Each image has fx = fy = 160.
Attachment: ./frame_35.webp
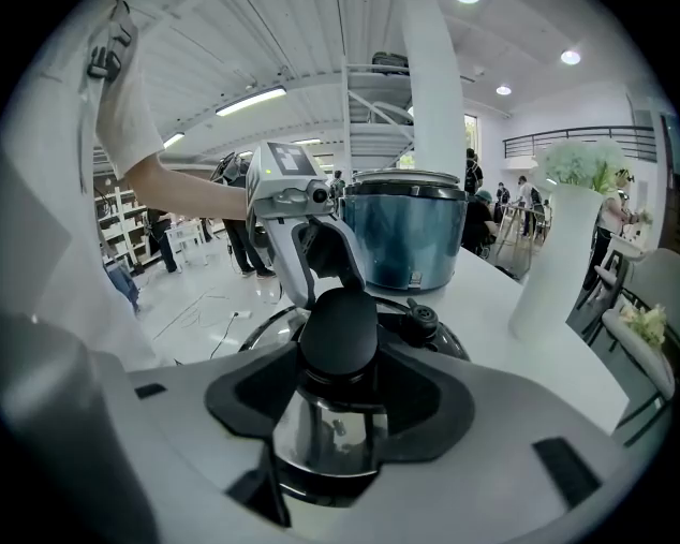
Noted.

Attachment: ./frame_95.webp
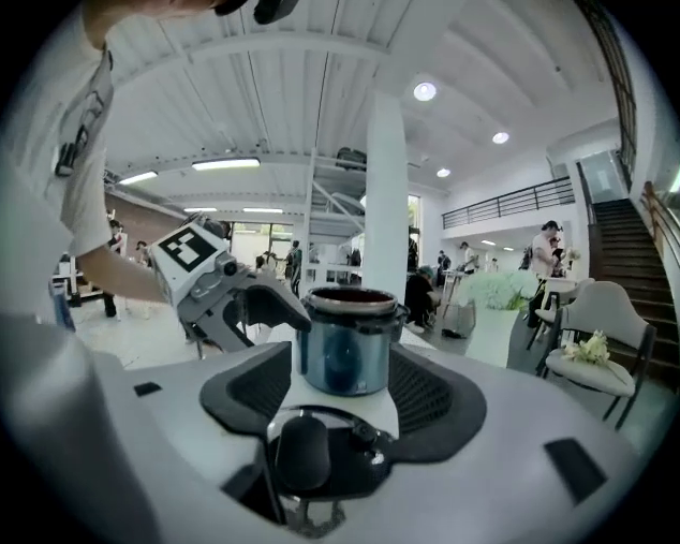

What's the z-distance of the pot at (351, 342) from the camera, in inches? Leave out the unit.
10.8
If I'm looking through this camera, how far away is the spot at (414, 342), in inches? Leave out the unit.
22.6
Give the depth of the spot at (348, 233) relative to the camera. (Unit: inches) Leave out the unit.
75.3
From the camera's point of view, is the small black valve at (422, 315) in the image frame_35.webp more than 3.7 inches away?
yes
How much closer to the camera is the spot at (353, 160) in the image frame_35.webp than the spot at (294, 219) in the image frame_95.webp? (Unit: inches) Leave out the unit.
126.8
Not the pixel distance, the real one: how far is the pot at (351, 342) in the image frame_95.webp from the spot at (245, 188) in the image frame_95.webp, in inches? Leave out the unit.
186.1
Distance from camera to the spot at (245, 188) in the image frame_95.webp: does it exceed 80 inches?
yes
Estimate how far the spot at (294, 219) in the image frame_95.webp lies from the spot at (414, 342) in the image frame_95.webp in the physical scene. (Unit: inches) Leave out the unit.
207.5
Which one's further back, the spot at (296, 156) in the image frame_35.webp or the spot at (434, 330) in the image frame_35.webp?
spot at (296, 156) in the image frame_35.webp
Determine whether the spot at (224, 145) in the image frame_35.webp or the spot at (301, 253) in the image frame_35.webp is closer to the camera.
spot at (301, 253) in the image frame_35.webp
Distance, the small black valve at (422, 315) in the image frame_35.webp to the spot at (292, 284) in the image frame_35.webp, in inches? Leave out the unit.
4.7
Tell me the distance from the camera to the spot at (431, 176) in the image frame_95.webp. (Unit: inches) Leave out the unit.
211.7
